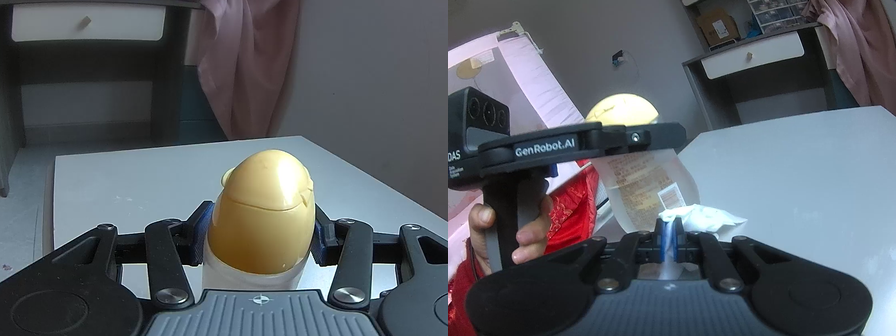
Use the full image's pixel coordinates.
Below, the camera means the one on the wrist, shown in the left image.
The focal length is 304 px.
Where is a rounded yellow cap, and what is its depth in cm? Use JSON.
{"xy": [263, 213], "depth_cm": 10.0}
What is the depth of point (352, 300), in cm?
6.0
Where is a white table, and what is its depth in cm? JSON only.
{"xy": [145, 179], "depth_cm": 32.2}
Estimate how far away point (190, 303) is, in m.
0.06
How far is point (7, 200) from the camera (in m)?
0.80
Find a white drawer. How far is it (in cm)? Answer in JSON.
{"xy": [85, 27], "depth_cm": 81.4}
